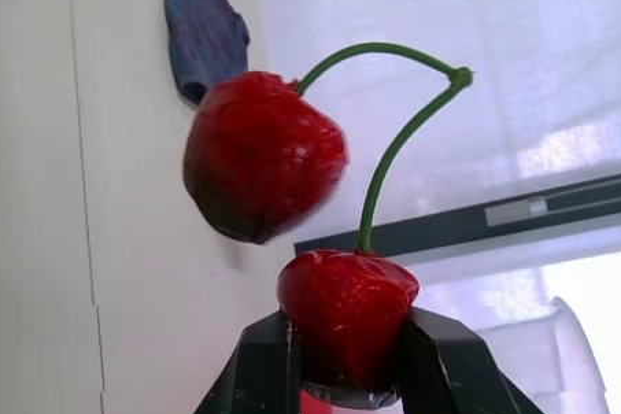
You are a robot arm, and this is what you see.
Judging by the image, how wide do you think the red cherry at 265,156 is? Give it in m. 0.026 meters
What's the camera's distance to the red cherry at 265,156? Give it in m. 0.087 meters
